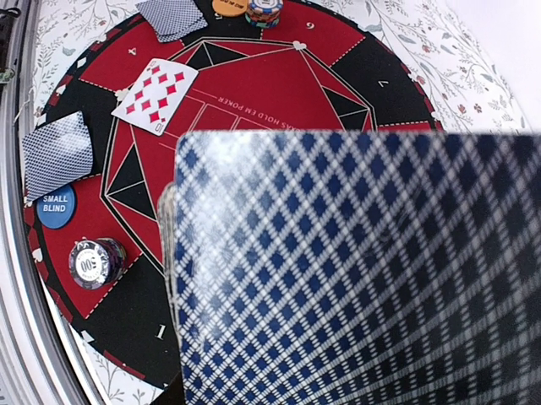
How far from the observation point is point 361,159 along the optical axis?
38mm

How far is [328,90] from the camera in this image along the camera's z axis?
29.4 centimetres

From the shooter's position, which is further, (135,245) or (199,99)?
(199,99)

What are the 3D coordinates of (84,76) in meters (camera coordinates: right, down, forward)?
(-0.216, -0.144, 0.262)

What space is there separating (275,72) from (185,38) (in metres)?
0.117

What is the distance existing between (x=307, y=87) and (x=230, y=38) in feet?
0.358

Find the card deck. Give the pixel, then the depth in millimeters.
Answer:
[355,270], 42 millimeters

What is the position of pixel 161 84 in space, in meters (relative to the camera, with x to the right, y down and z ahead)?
(-0.115, -0.121, 0.268)

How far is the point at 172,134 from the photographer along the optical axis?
26.1 cm

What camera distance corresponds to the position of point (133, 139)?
10.02 inches

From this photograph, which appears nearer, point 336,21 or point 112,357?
point 112,357

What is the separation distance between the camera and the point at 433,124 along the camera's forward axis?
1.009 ft

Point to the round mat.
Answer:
[254,93]

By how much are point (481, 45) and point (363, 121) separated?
0.363 m

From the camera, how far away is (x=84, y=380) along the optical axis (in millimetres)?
212

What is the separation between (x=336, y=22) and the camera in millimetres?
325

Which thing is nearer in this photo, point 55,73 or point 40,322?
point 40,322

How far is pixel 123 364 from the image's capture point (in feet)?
0.678

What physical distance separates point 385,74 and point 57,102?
39.1cm
